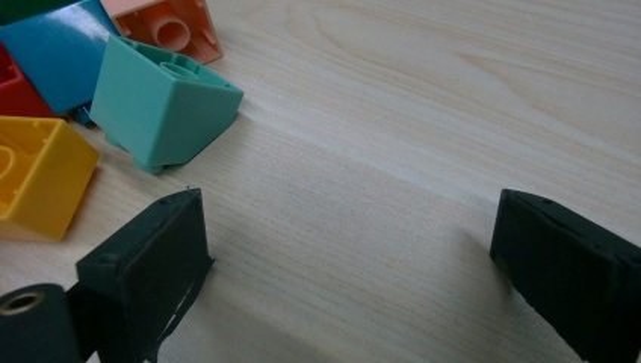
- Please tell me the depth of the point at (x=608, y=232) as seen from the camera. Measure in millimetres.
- About 63 millimetres from the camera.
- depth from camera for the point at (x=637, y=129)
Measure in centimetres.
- Looks like 12.3 centimetres.
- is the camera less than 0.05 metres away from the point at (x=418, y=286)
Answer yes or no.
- no
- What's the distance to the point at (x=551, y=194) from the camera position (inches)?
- It's about 4.3 inches away.
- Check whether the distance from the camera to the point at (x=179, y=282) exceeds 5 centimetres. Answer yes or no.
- yes
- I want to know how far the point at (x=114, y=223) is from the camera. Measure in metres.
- 0.105 metres, roughly.
